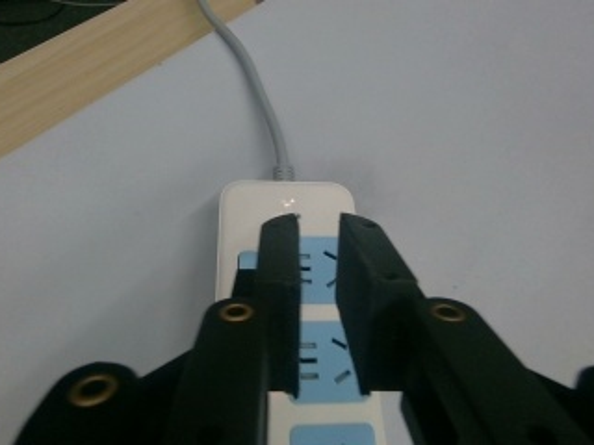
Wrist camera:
Distance of the power strip near (286,199) from camera < 300 millimetres? Return a boolean.
Answer:
True
How far does the power strip near (286,199) sit from the surface at (2,293)?
Answer:
152 millimetres
Now determine: the surface at (2,293) or the surface at (130,173), which is farther from the camera?
Answer:
The surface at (130,173)
How far into the scene is the surface at (249,360), counting from the camera?
Answer:
60 millimetres
Is the surface at (116,338) in excess of 450 millimetres from the lens? Return a boolean.
Answer:
False
Depth to the surface at (485,297), please.
Answer:
231 millimetres
